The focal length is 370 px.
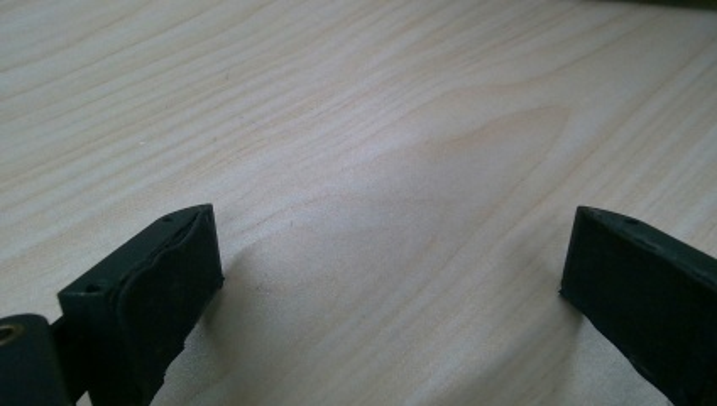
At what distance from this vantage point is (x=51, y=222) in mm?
107

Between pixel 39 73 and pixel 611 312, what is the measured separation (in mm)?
190

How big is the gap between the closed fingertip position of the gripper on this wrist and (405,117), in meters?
0.037

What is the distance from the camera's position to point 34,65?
0.135m

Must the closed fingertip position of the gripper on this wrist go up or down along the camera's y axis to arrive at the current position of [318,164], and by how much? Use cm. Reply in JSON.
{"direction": "up", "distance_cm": 1.9}

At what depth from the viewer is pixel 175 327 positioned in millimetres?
70

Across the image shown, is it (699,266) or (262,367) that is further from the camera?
(262,367)

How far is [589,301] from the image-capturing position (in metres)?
0.079

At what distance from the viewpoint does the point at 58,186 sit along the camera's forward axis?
112mm

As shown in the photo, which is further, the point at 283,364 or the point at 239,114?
the point at 239,114

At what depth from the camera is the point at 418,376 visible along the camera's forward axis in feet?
0.288

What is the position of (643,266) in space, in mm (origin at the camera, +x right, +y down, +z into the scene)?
(52, 11, 66)

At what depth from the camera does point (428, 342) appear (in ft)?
0.298

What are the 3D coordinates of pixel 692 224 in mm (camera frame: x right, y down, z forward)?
(95, 6, 104)

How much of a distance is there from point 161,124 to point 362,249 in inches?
3.14

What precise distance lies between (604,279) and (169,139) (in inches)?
4.95

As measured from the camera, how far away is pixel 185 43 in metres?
0.139

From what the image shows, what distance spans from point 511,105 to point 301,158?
0.238ft

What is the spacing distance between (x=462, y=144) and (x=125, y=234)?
10.4 centimetres

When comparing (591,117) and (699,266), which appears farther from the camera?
(591,117)

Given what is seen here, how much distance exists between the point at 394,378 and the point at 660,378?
52mm

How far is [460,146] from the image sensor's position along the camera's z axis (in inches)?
4.59

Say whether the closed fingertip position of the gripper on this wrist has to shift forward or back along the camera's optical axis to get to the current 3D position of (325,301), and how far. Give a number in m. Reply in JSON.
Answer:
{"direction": "back", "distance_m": 0.018}

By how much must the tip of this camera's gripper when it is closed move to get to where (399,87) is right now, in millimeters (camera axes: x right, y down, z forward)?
(5, -48, 14)

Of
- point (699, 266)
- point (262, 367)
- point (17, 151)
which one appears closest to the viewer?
point (699, 266)

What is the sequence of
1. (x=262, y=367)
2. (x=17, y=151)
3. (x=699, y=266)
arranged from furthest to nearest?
(x=17, y=151), (x=262, y=367), (x=699, y=266)

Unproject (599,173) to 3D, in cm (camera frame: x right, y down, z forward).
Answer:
(7.4, -0.9, 11.2)
